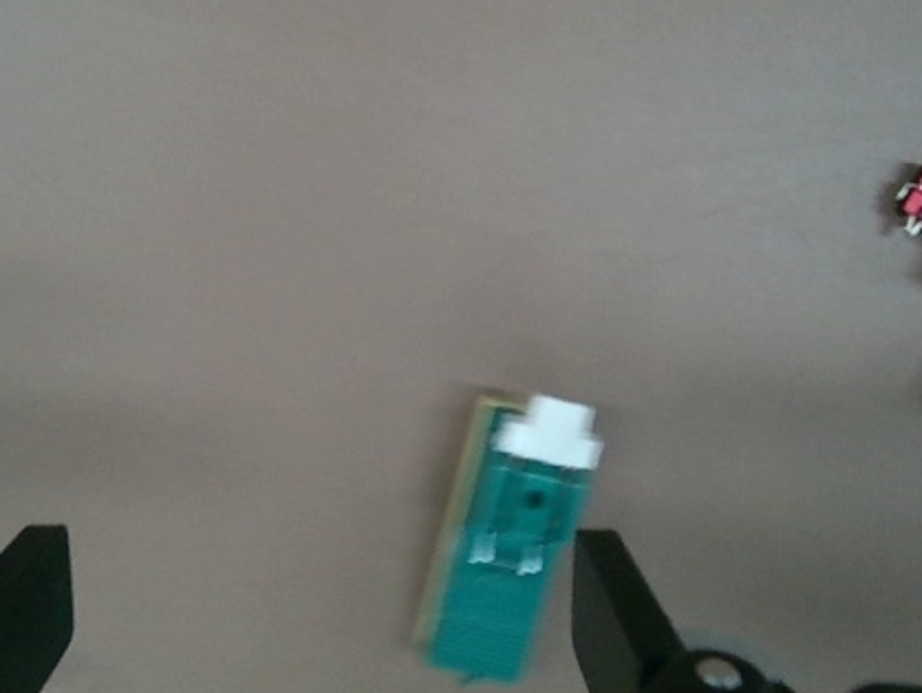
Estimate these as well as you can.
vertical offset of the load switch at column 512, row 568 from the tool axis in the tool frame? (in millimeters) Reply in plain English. For the arm to point straight at the load switch at column 512, row 568, its up/down shift in the gripper's own frame is 90 mm down.
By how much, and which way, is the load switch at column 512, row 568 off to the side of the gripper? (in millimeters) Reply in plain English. The left/right gap between the gripper fingers and the load switch at column 512, row 568 measures 69 mm to the right.
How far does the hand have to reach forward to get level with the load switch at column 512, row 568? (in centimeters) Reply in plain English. Depth-wise, along the approach, the load switch at column 512, row 568 lies in front of the fingers by 19.5 cm.
